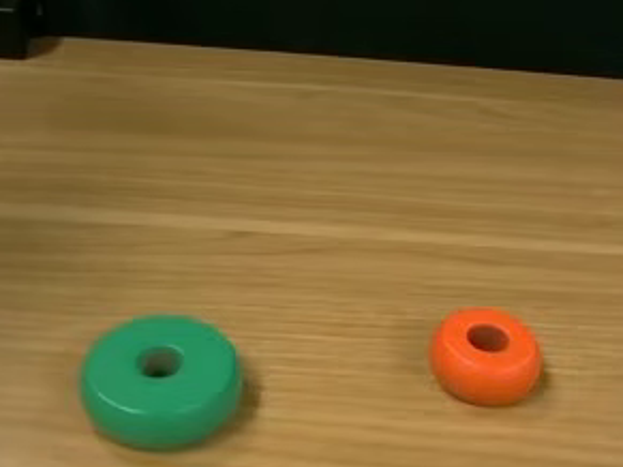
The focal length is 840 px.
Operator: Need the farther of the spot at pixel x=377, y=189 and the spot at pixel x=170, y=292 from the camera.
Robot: The spot at pixel x=377, y=189
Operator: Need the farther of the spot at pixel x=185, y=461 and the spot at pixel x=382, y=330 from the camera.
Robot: The spot at pixel x=382, y=330
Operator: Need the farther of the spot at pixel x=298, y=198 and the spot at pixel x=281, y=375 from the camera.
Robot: The spot at pixel x=298, y=198
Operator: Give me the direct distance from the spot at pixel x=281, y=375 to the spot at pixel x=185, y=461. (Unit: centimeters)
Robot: Around 5.7 cm
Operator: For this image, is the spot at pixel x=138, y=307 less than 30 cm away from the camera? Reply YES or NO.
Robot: NO
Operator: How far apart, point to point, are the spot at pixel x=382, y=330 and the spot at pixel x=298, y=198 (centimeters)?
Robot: Around 11.2 cm
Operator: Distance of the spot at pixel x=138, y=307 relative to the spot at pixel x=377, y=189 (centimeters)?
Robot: Around 15.9 cm
